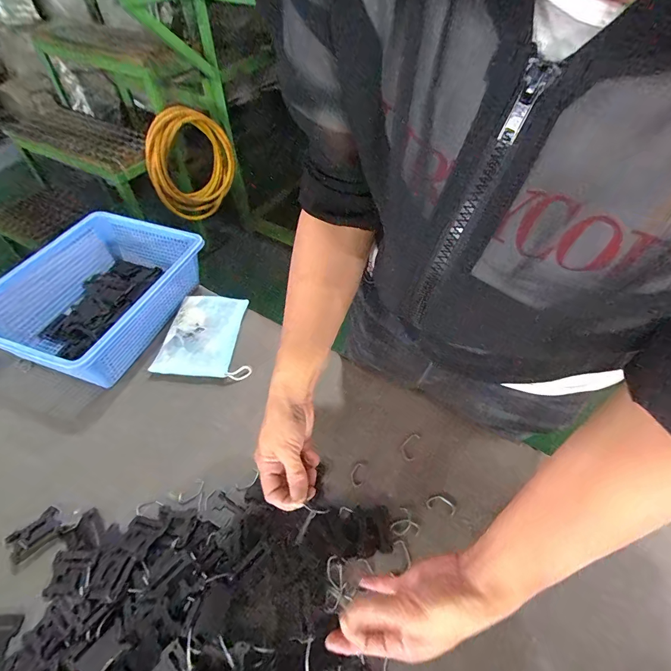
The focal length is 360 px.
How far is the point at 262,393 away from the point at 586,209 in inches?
18.36

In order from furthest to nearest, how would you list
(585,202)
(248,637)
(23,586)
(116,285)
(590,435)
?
(116,285) > (23,586) > (248,637) > (590,435) > (585,202)

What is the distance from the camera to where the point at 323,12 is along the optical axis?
0.19m

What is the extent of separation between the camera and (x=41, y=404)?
0.56 metres

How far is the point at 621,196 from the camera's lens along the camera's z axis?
166 mm

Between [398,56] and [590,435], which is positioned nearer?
[398,56]

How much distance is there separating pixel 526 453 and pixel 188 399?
49.2cm

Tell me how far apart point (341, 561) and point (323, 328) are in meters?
0.27

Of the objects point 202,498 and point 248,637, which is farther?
point 202,498

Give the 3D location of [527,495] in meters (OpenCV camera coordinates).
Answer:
(0.154, 0.129, 0.292)

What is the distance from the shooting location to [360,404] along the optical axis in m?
0.55

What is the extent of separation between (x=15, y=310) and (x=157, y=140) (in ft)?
3.35

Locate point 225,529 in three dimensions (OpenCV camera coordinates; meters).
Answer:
(-0.129, 0.228, 0.426)

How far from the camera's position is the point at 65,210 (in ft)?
5.71

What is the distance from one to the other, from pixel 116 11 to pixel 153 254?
1837 mm

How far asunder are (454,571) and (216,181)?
1669 mm

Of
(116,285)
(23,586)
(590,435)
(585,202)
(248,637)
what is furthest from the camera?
(116,285)

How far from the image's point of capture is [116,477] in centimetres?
47.9

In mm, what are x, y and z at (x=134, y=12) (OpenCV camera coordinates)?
(-635, -1018, 1148)

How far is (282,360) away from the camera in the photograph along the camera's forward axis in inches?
15.06

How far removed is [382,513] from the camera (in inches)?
17.73

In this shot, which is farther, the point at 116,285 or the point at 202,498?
the point at 116,285

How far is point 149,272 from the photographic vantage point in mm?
709
